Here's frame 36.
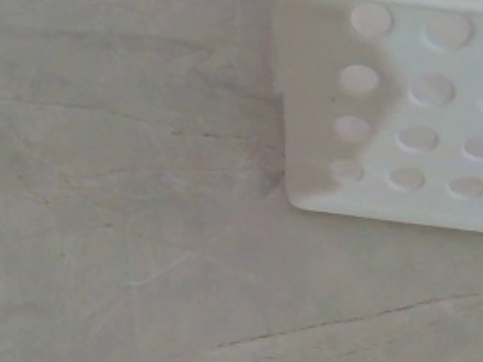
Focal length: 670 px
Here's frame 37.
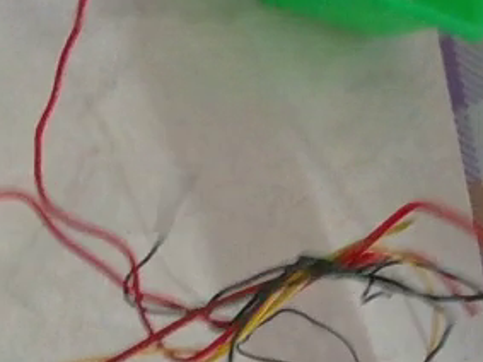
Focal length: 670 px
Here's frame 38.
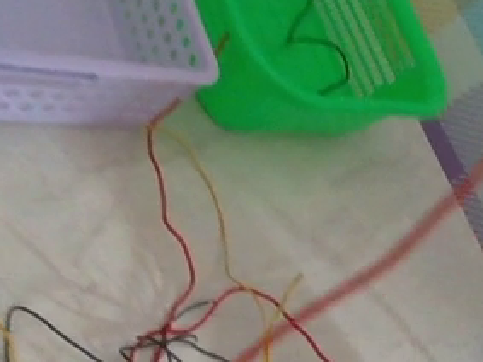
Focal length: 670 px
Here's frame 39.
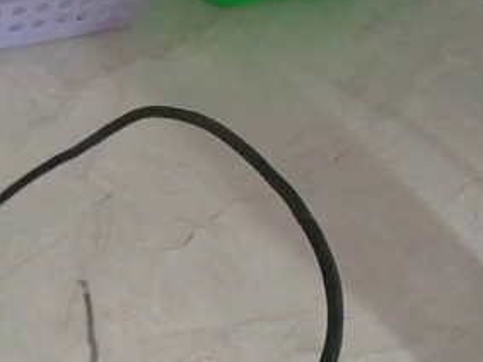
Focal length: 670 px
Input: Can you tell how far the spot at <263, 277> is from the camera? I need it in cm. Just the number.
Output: 41.1
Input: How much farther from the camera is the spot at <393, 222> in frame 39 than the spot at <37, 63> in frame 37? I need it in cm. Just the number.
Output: 14.2
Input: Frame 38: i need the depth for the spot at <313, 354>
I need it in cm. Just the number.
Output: 49.5
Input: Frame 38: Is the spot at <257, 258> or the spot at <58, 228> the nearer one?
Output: spot at <58, 228>
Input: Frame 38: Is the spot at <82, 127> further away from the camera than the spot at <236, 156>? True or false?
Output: false
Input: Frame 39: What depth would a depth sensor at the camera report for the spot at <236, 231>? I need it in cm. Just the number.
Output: 42.1
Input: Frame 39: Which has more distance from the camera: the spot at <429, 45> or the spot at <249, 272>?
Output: spot at <429, 45>
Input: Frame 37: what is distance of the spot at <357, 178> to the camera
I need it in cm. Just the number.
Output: 54.0
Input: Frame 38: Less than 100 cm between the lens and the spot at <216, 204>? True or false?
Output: true
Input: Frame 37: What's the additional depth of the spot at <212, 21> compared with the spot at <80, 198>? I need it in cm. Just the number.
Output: 10.5
